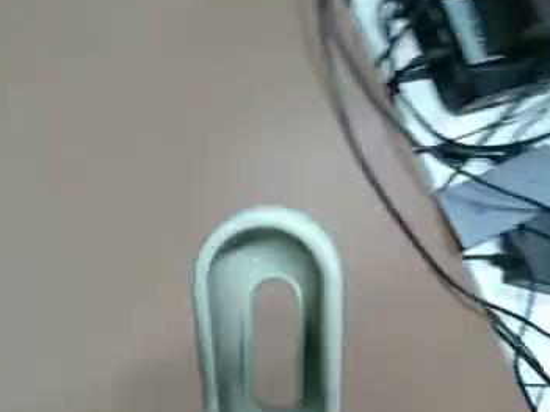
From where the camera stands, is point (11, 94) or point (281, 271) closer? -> point (281, 271)
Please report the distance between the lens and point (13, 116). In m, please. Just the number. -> 0.441
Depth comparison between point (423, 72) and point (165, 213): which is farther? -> point (423, 72)
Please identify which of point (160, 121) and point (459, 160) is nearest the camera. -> point (160, 121)
